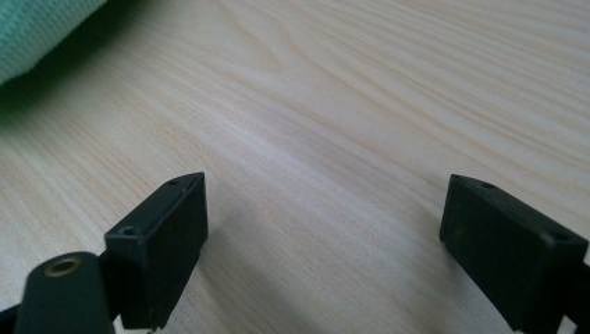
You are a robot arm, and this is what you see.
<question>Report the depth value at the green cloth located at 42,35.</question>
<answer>The distance from the camera to the green cloth located at 42,35 is 5 in.</answer>
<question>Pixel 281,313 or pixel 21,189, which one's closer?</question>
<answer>Of pixel 21,189 and pixel 281,313, the camera is closer to pixel 281,313.</answer>
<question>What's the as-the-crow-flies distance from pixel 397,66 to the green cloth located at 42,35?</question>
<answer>Pixel 397,66 and the green cloth located at 42,35 are 6 in apart.</answer>
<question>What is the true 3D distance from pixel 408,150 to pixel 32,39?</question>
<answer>The distance separating pixel 408,150 and pixel 32,39 is roughly 6 in.</answer>
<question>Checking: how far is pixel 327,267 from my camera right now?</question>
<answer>In this image, the depth of pixel 327,267 is roughly 4 in.</answer>
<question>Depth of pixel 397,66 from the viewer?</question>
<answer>Seen from the camera, pixel 397,66 lies at a depth of 6 in.</answer>
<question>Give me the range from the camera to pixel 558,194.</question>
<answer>The picture puts pixel 558,194 at a depth of 4 in.</answer>
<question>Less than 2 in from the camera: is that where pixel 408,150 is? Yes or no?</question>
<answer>No</answer>
